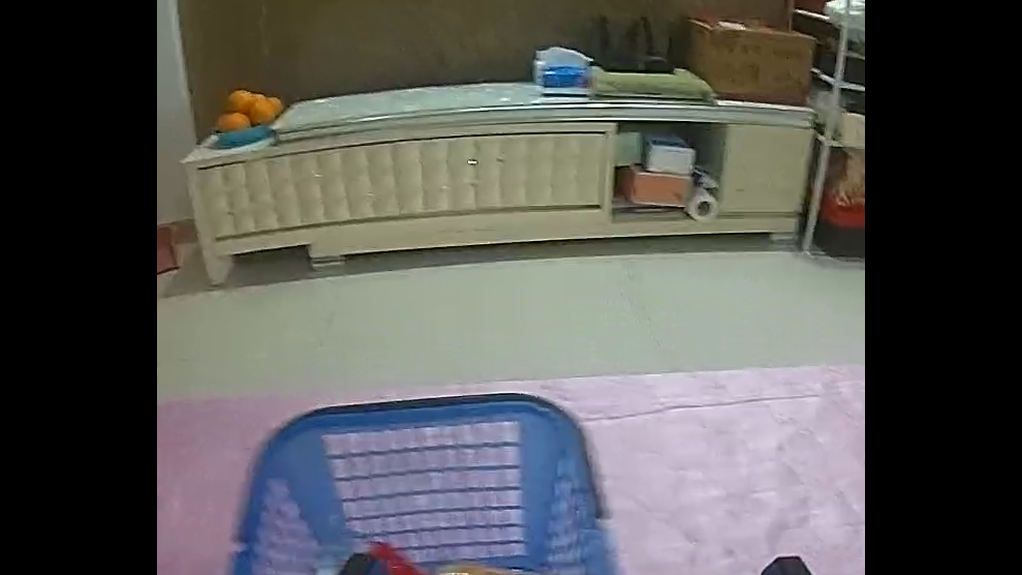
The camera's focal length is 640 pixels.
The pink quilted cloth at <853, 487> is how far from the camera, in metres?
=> 0.42 m.
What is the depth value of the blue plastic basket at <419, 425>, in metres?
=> 0.34 m.
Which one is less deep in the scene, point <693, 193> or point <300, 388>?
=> Point <300, 388>.
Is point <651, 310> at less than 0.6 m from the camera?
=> No.
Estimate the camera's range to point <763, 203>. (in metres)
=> 1.68 m.
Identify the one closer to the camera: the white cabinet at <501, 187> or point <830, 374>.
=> Point <830, 374>.
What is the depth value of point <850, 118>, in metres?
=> 1.49 m.
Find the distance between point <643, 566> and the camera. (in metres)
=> 0.38 m.
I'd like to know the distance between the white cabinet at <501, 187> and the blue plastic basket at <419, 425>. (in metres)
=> 1.31 m.
